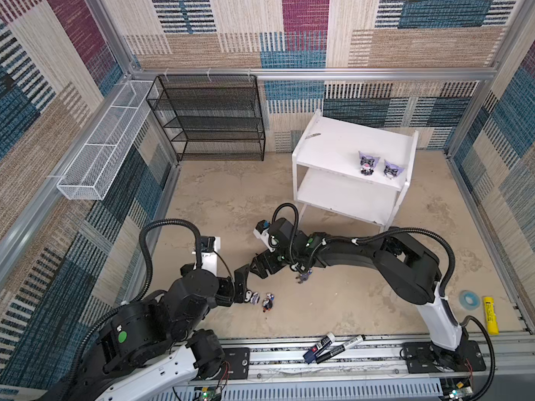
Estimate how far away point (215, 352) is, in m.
0.66
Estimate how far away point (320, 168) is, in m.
0.74
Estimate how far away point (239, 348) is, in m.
0.77
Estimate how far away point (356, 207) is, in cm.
86.6
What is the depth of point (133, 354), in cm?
42.0
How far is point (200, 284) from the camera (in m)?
0.47
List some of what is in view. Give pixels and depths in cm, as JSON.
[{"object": "purple hood Kuromi figure", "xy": [390, 171], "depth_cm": 68.0}, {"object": "black wire mesh shelf", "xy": [206, 122], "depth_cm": 114.0}]
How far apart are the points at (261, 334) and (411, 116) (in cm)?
94.4
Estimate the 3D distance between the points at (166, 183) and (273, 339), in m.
0.76
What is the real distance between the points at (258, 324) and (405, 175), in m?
0.57
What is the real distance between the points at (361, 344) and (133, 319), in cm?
58.8
